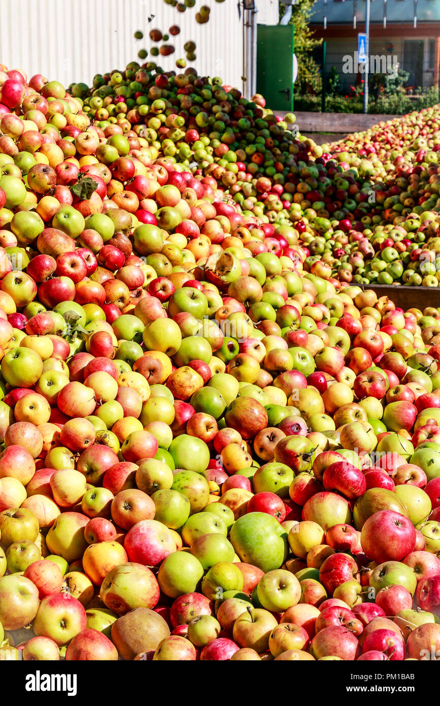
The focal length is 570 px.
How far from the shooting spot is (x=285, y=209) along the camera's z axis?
7340 mm

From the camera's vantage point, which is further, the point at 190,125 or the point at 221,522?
the point at 190,125

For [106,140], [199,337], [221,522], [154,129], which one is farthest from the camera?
[154,129]

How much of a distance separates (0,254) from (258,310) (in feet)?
5.78

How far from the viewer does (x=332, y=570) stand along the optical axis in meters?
2.27

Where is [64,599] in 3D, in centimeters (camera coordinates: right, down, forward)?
(-57, 91, 209)

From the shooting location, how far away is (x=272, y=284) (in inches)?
170

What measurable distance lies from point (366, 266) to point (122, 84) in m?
4.13

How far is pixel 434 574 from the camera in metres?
2.31

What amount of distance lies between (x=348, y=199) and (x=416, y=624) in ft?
22.4

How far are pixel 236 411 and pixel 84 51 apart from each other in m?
7.76

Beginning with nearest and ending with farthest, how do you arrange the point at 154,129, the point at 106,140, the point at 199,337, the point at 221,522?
1. the point at 221,522
2. the point at 199,337
3. the point at 106,140
4. the point at 154,129

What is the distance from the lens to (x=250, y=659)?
72.0 inches

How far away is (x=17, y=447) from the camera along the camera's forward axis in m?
2.62

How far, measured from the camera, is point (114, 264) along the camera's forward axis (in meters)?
3.81

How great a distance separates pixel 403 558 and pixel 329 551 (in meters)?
0.30

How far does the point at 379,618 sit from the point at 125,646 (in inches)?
34.6

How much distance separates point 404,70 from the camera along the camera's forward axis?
99.3 ft

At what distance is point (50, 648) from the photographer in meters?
1.94

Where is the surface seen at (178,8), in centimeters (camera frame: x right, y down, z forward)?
(-80, -654, 1081)

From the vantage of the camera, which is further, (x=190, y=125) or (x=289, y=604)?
(x=190, y=125)

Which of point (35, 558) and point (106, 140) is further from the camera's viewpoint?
point (106, 140)

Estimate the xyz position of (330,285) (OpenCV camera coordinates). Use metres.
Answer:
(0.98, -0.60, 5.07)
